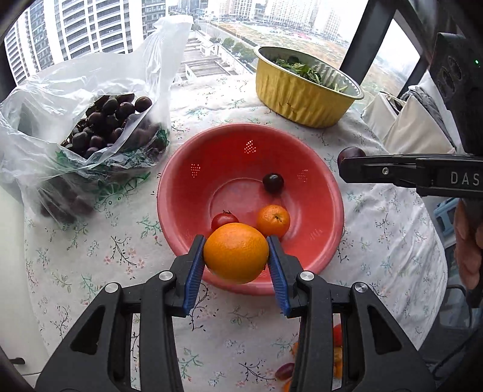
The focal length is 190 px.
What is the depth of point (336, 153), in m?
0.306
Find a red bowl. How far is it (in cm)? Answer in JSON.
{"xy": [217, 172], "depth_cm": 23.6}
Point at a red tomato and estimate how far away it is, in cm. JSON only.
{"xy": [223, 218], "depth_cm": 19.4}
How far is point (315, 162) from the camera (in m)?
0.215
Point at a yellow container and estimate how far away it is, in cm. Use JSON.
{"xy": [302, 101], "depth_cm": 28.3}
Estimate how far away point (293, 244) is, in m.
0.205
